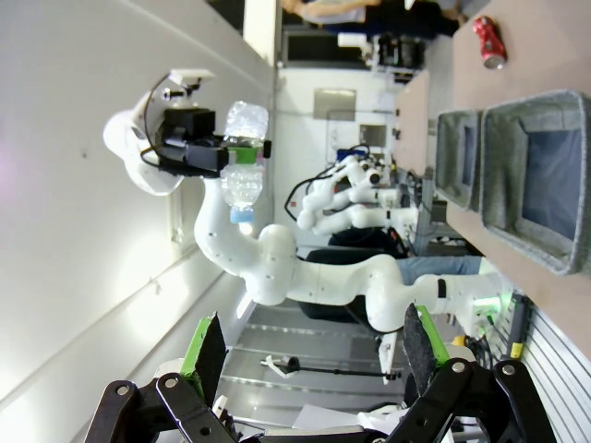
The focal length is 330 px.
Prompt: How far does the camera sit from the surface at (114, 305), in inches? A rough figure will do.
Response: 81 in.

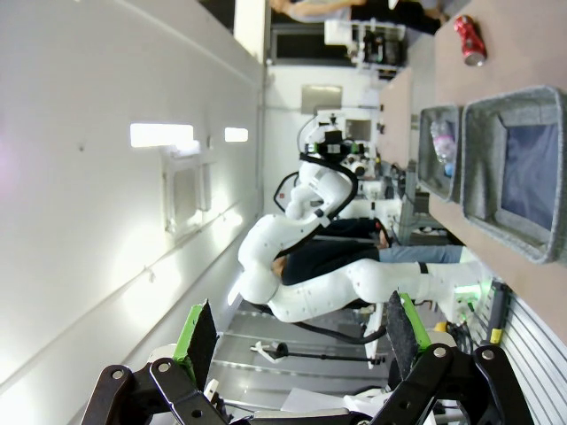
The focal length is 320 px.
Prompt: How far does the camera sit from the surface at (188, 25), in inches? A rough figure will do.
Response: 110 in.

